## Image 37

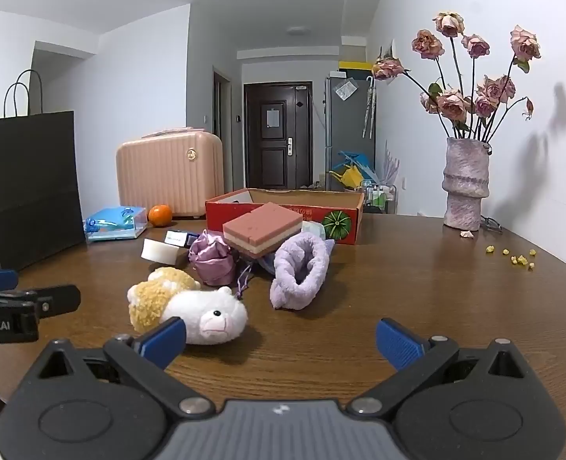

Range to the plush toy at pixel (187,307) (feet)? Approximately 0.8 ft.
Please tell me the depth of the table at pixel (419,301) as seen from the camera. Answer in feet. The camera is 1.1 ft from the table at pixel (419,301).
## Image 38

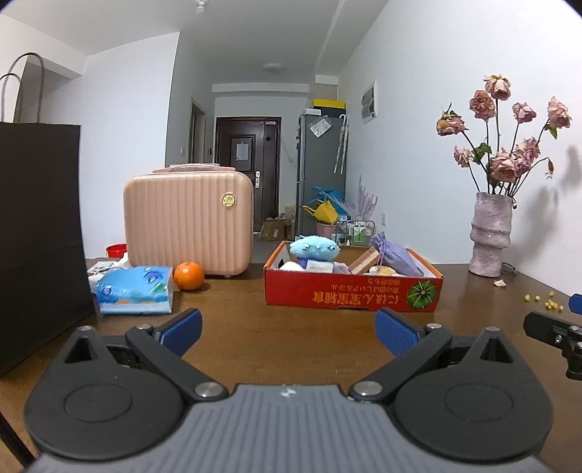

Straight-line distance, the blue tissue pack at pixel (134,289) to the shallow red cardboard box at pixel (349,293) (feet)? roughly 1.2 ft
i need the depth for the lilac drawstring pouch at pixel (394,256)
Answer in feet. 1.7 ft from the camera.
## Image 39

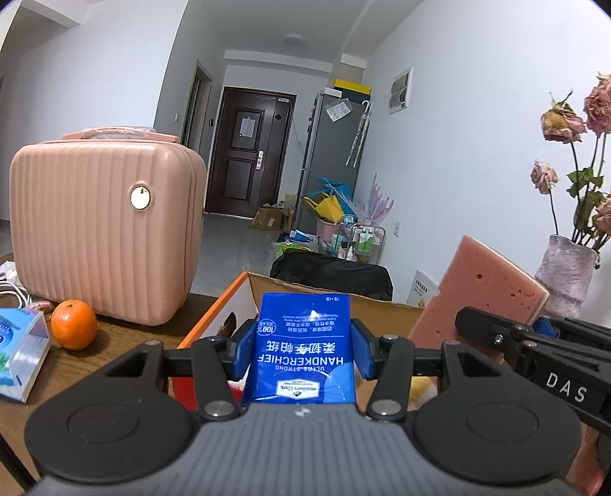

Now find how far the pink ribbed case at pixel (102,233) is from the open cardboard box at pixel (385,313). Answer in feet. roughly 1.3 ft
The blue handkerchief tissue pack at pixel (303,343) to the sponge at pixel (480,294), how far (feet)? Best guess: 0.4 ft.
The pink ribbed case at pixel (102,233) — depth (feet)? 0.9 ft.
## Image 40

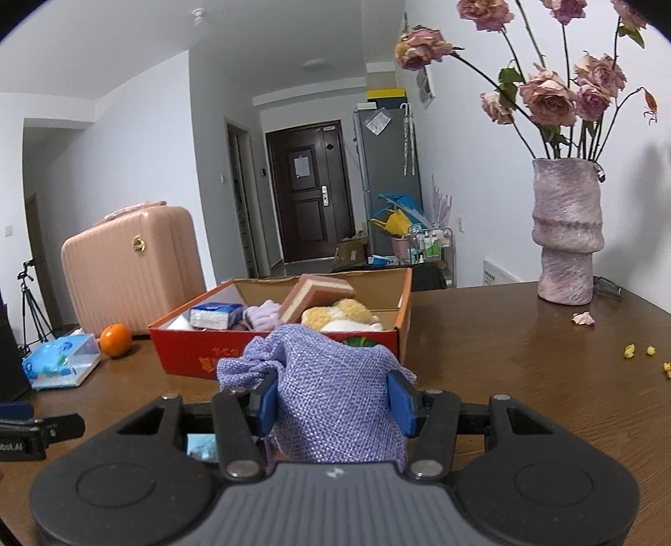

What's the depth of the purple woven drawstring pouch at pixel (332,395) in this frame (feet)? Close to 0.4 ft.
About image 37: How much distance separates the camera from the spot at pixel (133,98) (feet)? Close to 9.0 ft.
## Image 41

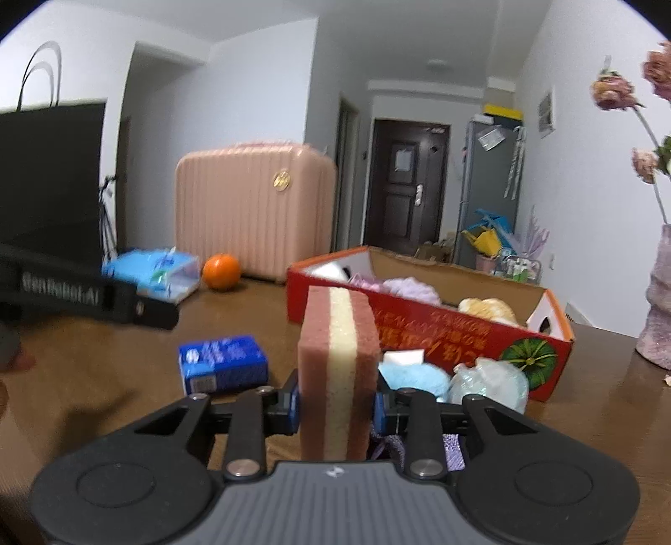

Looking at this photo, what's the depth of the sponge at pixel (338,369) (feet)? About 0.3 ft from the camera.
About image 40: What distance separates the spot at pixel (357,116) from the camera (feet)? Around 8.5 ft.
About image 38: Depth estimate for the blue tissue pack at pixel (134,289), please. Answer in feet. Close to 1.3 ft.
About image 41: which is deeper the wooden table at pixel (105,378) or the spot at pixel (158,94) I'd go with the spot at pixel (158,94).
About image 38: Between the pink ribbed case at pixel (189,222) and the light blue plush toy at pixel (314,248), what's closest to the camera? The light blue plush toy is nearer.
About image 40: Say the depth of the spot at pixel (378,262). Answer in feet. The depth is 9.5 ft.
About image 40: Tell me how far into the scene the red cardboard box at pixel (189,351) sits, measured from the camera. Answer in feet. The camera is 1.2 ft from the red cardboard box at pixel (189,351).
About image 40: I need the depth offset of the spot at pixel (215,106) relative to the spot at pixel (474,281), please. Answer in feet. 3.6 ft, approximately.
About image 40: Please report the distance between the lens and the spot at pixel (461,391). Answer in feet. I'd estimate 0.9 ft.
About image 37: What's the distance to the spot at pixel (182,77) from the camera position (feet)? Its depth is about 8.7 ft.
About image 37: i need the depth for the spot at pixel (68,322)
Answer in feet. Somewhere near 0.9 ft.
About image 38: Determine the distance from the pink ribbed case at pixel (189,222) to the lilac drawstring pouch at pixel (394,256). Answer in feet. My estimate is 1.4 ft.
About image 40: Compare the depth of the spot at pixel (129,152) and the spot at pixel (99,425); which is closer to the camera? It looks like the spot at pixel (99,425) is nearer.
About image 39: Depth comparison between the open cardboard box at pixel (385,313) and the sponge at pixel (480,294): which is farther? Looks like the open cardboard box.
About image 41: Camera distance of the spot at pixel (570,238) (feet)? 4.1 ft or so.
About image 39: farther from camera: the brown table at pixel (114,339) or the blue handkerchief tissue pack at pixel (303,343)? The brown table lies farther out.
